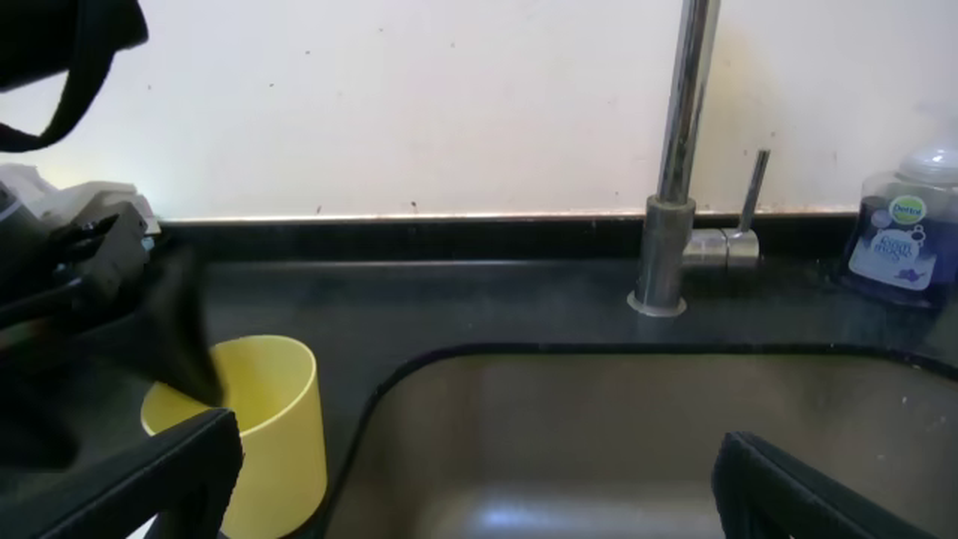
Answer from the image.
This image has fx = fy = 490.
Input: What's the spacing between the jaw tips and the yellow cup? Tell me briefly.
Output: It measures 20.8 cm.
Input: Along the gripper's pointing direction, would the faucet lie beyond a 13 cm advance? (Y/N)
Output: Y.
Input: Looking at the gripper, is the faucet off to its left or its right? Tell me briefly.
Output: Confirmed: right.
